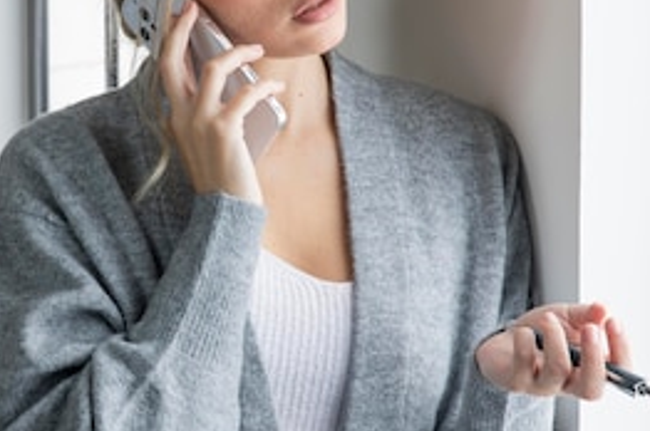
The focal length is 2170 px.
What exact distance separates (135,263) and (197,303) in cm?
11

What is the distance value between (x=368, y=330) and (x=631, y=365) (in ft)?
0.67

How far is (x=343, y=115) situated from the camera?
5.60 ft

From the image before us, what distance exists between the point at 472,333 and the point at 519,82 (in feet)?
0.67

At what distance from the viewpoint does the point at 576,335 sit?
4.99ft

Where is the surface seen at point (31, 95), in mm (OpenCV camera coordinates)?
(-396, -162, 2910)

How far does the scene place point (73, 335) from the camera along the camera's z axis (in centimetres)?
162

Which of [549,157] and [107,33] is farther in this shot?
[107,33]

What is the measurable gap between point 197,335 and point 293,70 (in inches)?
10.2

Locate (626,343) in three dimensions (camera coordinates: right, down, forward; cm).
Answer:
(21, 9, 150)

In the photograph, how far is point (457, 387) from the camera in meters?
1.71

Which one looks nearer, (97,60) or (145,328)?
(145,328)

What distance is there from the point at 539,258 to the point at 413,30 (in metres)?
0.26

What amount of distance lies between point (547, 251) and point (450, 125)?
124 mm

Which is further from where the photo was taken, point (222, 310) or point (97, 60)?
point (97, 60)

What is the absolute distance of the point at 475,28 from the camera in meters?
1.77

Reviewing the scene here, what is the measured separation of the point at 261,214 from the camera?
1.59 metres

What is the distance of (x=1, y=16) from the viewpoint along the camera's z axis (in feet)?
9.50

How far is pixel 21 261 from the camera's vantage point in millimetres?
1655

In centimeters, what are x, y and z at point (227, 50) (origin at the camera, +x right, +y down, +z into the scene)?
(-7, -12, 164)

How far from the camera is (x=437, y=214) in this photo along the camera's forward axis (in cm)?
169
